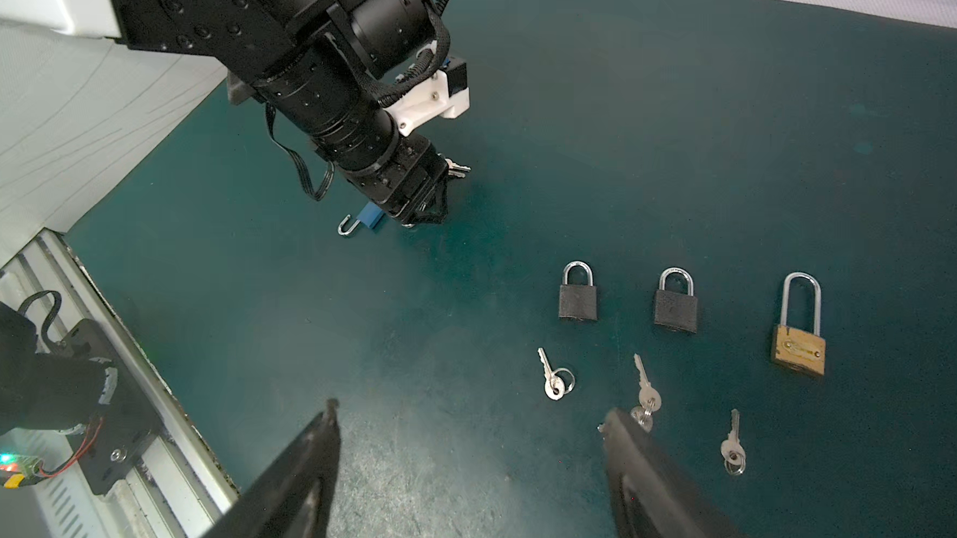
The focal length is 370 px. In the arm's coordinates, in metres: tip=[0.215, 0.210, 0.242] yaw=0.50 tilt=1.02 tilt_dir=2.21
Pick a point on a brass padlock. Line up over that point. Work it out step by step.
Brass padlock: pixel (799, 343)
Spot straight below the gripper: (534, 448)
Error right in the picture ≈ 0.199 m
Error up in the picture ≈ 0.059 m
Picture right, in the arm's axes = (cos(yaw), sin(yaw)) = (cos(0.50), sin(0.50)) = (0.878, 0.479)
Picture up, in the arm's axes = (-sin(yaw), cos(yaw)) = (-0.479, 0.878)
Move = error right × picture right + error up × picture up = 0.199 × (0.878, 0.479) + 0.059 × (-0.479, 0.878) = (0.146, 0.147) m
New position = tip + move = (0.215, 0.210) + (0.146, 0.147) = (0.361, 0.357) m
Distance to move = √(0.146² + 0.147²) = 0.207 m
Lined up already (within 0.02 m)? 0.207 ≥ 0.02, so no
